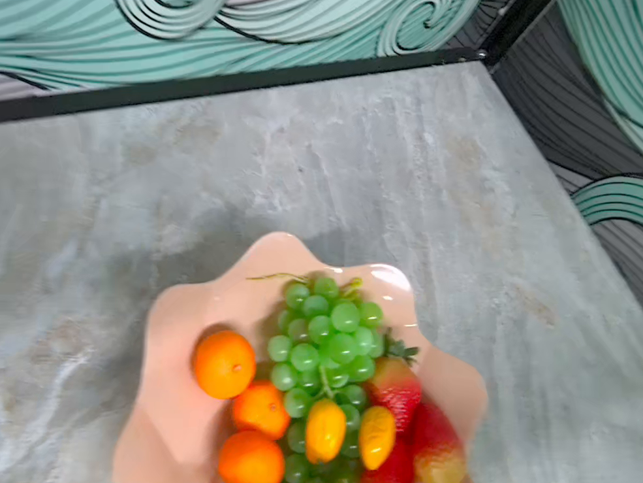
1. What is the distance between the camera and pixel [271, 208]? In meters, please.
0.412 meters
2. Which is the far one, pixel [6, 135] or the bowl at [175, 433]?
Pixel [6, 135]
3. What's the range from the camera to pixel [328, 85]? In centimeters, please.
52.2 centimeters
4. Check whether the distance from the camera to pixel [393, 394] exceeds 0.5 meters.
No
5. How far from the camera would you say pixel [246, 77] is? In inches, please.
19.5 inches
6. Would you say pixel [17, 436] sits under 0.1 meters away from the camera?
No
